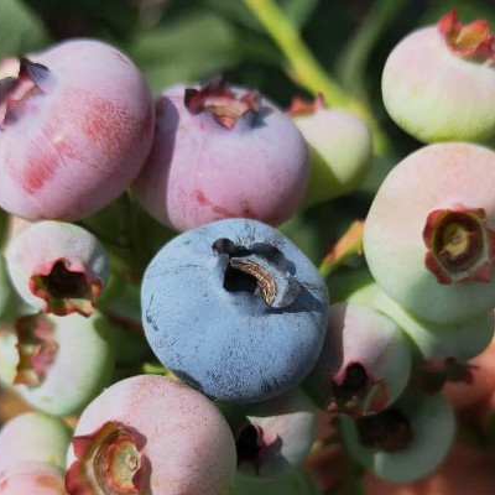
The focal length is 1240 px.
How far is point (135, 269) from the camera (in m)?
0.121
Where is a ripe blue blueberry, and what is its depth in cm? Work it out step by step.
Pixel: (235, 311)
Edges: (154, 259), (314, 363)
Size in the image = √((314 - 154)² + (363 - 259)²) = 191 px
True size ≈ 1.5 cm
Depth = focal length × true size / size in the image = 1240 × 1.5 / 191 = 9.7 cm
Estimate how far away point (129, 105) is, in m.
0.104
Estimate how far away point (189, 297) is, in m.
0.095
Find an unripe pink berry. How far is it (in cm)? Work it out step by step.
Pixel: (67, 131)
Edges: (5, 208), (126, 57)
Size in the image = √((126 - 5)² + (208 - 57)²) = 193 px
True size ≈ 1.6 cm
Depth = focal length × true size / size in the image = 1240 × 1.6 / 193 = 10.3 cm
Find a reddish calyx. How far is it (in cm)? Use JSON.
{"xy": [460, 245], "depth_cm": 10.0}
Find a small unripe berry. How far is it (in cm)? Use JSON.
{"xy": [452, 232], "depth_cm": 10.0}
